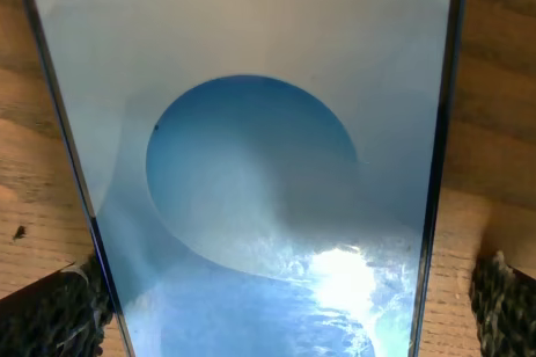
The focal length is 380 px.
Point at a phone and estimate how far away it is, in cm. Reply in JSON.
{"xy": [247, 56], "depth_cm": 6.8}
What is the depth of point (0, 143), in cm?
8.4
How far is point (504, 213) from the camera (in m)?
0.087
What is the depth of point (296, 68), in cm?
6.9
